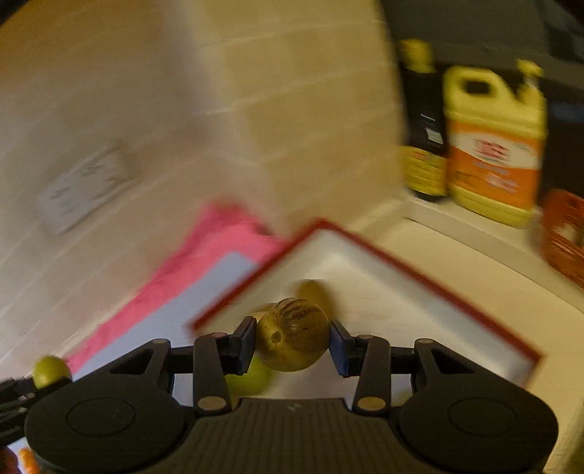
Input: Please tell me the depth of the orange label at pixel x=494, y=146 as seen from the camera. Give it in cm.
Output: Around 27.8 cm
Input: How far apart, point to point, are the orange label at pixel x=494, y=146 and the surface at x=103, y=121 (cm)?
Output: Around 59.2 cm
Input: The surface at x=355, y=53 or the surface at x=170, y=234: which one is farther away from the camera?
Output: The surface at x=170, y=234
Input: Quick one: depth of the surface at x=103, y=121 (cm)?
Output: Around 31.9 cm
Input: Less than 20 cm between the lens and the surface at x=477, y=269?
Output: No
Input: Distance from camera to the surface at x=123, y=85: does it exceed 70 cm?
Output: No
